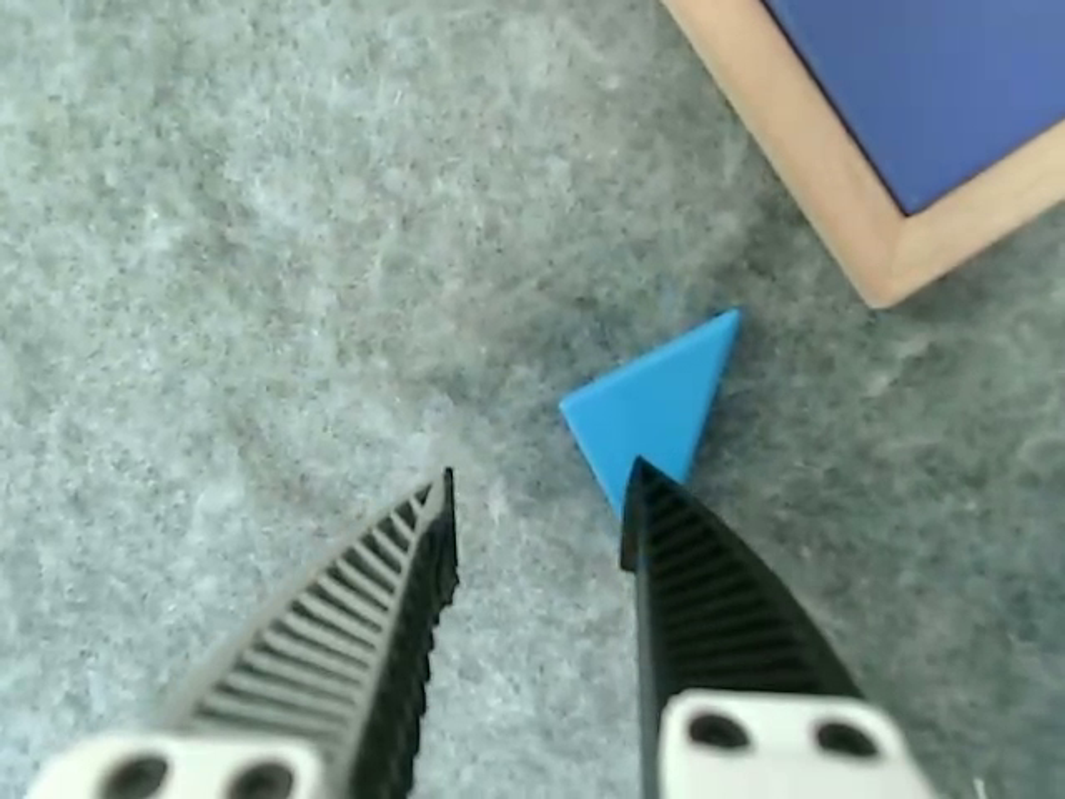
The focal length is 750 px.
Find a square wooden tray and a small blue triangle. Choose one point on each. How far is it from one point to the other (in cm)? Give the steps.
Square wooden tray: pixel (892, 253), depth: about 12.1 cm
Small blue triangle: pixel (644, 408), depth: about 13.0 cm
Gap across the image: about 4.5 cm
Depth gap = 13.0 - 12.1 = 0.9 cm
Distance = sqrt(gap across the image^2 + depth gap^2) = sqrt(4.5^2 + 0.9^2) = 4.6 cm
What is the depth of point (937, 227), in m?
0.119
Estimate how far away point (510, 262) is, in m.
0.141
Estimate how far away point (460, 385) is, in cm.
14.5
